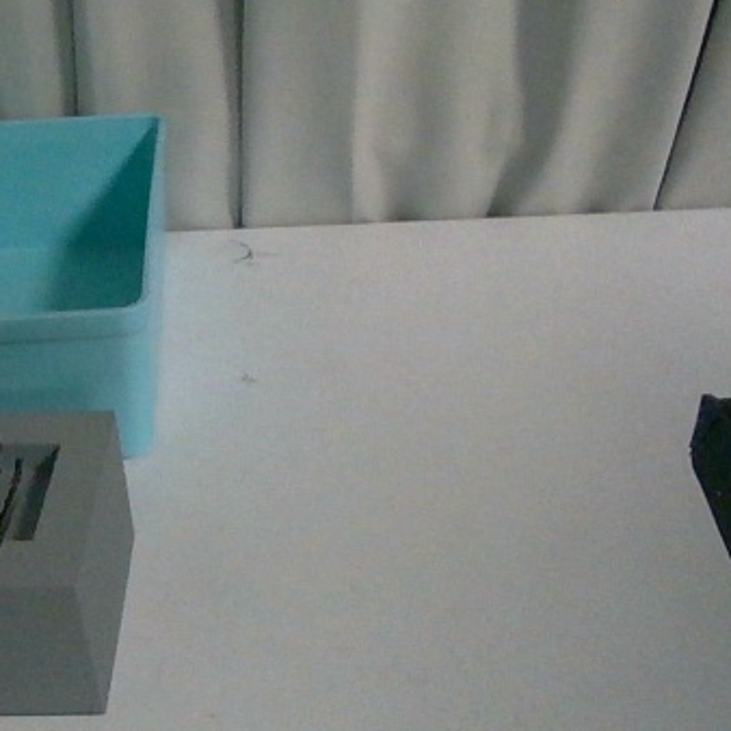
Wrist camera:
The lateral offset of the gray cube at (52, 619) from the gripper fingertips is 8 cm to the left.
Along where the gripper points, the separation between its tips and the gray cube at (52, 619) is 12 cm.
